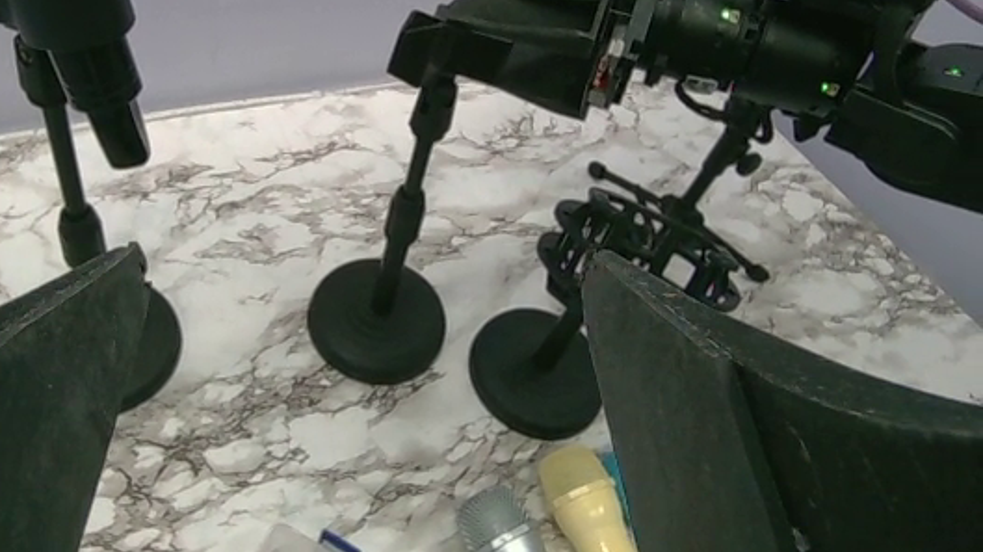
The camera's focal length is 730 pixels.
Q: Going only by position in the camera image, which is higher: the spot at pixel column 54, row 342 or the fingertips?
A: The fingertips
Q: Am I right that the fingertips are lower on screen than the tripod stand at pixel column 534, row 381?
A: No
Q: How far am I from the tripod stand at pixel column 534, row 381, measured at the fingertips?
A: Around 44.3 cm
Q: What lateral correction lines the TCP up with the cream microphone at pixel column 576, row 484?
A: Right 12.7 cm
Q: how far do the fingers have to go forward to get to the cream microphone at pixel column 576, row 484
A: Around 6.9 cm
